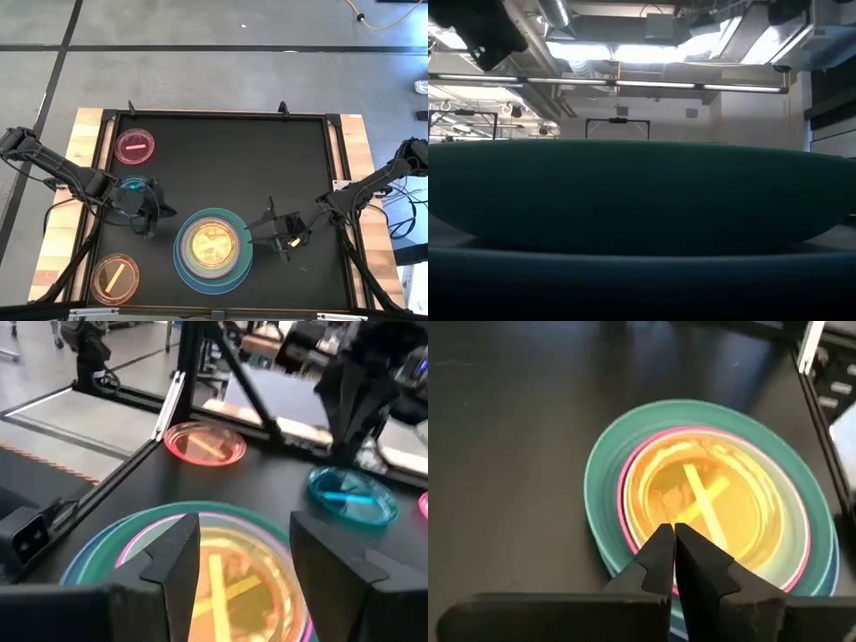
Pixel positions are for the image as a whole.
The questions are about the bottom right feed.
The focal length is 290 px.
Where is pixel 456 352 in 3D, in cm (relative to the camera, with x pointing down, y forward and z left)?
(-17.7, 39.7, 25.5)

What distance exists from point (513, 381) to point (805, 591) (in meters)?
0.415

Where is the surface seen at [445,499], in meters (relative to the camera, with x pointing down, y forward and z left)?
(0.018, 0.280, 0.192)

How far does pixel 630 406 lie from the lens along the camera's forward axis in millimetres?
400

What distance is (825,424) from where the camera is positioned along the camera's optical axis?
0.464 m

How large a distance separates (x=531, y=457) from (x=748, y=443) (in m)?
0.249

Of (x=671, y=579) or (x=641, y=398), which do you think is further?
(x=641, y=398)

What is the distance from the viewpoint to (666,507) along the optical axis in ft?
0.949

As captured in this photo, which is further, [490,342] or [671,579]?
[490,342]

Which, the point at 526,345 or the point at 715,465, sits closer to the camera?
the point at 715,465

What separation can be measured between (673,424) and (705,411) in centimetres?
4.8

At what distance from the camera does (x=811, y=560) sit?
0.905 ft

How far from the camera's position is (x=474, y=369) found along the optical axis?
1.267 feet

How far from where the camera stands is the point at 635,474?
287 millimetres

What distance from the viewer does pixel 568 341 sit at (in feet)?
1.499

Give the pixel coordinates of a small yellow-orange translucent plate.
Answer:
(700, 495)

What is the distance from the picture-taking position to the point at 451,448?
0.313 metres

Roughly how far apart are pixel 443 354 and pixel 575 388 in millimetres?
183
